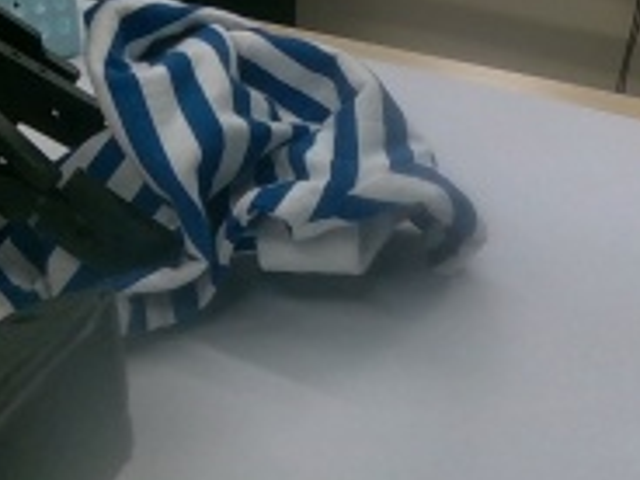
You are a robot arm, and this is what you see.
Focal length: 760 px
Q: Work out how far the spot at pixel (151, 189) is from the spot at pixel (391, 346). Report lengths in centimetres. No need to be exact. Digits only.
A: 9
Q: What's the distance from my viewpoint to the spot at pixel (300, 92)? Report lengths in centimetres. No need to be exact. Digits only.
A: 28
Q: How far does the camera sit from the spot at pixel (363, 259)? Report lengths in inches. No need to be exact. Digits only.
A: 10
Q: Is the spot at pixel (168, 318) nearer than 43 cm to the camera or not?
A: Yes.
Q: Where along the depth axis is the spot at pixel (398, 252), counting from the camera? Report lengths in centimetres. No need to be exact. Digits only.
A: 30
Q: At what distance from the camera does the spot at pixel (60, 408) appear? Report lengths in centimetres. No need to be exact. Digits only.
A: 8
